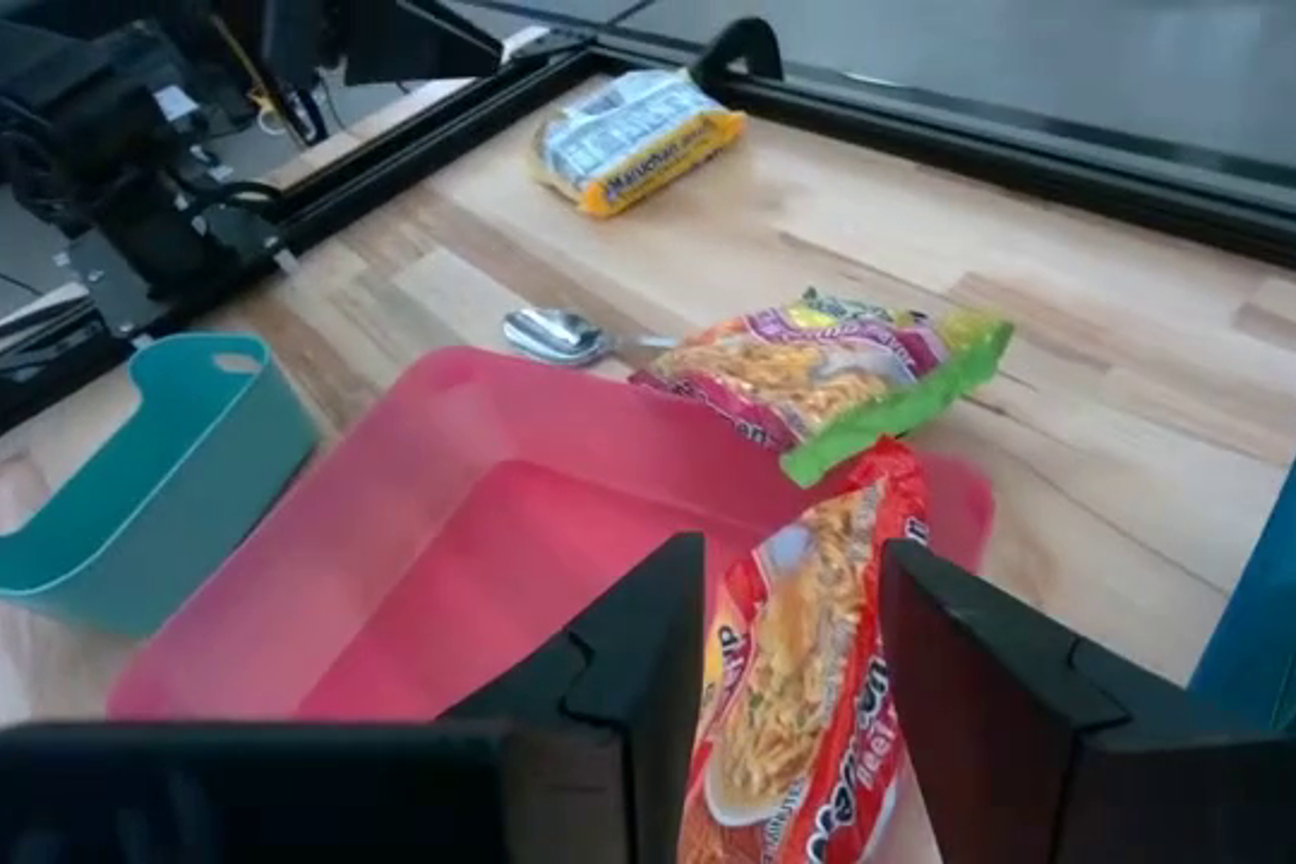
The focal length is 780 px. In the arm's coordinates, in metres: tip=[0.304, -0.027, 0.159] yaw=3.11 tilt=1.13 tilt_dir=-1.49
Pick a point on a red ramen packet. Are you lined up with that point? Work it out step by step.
Red ramen packet: pixel (800, 740)
Spot straight below the gripper: (862, 771)
Error right in the picture ≈ -0.014 m
Error up in the picture ≈ 0.010 m
Picture right, in the arm's axes = (cos(yaw), sin(yaw)) = (cos(3.11), sin(3.11)) = (-1.000, 0.032)
Picture up, in the arm's axes = (-sin(yaw), cos(yaw)) = (-0.032, -1.000)
Move = error right × picture right + error up × picture up = -0.014 × (-1.000, 0.032) + 0.010 × (-0.032, -1.000) = (0.014, -0.010) m
New position = tip + move = (0.304, -0.027) + (0.014, -0.010) = (0.318, -0.037) m
Distance to move = √(0.014² + (-0.010)²) = 0.017 m
Lined up (within 0.02 m)? 0.017 < 0.02, so yes
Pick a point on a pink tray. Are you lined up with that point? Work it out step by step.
Pink tray: pixel (517, 476)
Spot straight below the gripper: (862, 771)
Error right in the picture ≈ -0.157 m
Error up in the picture ≈ 0.187 m
Picture right, in the arm's axes = (cos(yaw), sin(yaw)) = (cos(3.11), sin(3.11)) = (-1.000, 0.032)
Picture up, in the arm's axes = (-sin(yaw), cos(yaw)) = (-0.032, -1.000)
Move = error right × picture right + error up × picture up = -0.157 × (-1.000, 0.032) + 0.187 × (-0.032, -1.000) = (0.151, -0.192) m
New position = tip + move = (0.304, -0.027) + (0.151, -0.192) = (0.455, -0.219) m
Distance to move = √(0.151² + (-0.192)²) = 0.244 m
Lined up (within 0.02 m)? 0.244 ≥ 0.02, so no
